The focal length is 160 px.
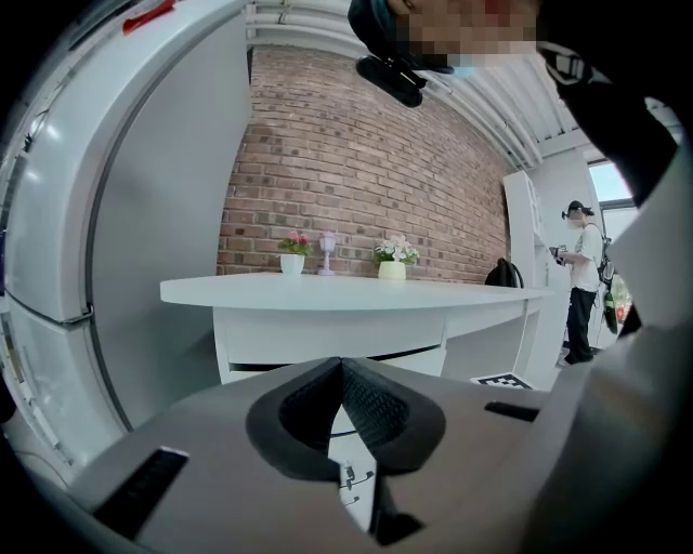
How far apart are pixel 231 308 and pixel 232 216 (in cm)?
66.4

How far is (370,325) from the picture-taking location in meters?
0.187

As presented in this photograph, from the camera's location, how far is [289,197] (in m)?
0.682

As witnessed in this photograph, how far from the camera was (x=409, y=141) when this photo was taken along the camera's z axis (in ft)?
2.888

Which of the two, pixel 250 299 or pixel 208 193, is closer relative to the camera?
pixel 250 299

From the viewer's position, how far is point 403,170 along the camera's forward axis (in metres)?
0.864

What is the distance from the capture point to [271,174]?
65.0 cm

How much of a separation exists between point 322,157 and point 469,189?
1.215 meters

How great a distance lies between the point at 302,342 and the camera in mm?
164

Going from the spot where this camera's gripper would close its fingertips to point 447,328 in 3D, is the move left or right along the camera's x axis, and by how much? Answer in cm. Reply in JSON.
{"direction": "right", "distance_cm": 16.4}

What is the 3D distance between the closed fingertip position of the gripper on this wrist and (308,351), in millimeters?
79

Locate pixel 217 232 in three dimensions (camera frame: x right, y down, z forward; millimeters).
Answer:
(-480, -164, 524)

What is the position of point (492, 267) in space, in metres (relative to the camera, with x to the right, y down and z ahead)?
(1.360, -0.069, 1.213)

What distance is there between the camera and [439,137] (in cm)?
97.9

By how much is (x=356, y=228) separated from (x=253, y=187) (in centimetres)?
51.4

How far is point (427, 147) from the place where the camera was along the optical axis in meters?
0.931

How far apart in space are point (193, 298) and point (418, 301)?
0.587ft

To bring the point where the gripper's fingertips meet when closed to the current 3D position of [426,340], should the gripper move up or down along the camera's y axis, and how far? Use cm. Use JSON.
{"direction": "down", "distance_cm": 4.5}

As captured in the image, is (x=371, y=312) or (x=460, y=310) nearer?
(x=371, y=312)

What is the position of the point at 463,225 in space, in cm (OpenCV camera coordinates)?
(90.1, -37.5, 105.1)

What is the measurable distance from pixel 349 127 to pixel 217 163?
2.422ft

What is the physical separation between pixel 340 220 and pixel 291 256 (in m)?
0.324

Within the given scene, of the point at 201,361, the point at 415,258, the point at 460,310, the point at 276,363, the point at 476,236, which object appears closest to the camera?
the point at 276,363

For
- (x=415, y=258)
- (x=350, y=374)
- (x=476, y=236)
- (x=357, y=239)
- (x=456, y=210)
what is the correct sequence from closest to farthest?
(x=350, y=374) < (x=415, y=258) < (x=357, y=239) < (x=456, y=210) < (x=476, y=236)

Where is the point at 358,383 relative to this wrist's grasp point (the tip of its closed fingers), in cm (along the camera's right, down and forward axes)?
(0.0, 0.5, -3.0)

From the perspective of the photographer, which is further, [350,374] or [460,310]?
[460,310]

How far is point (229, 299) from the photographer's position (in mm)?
97
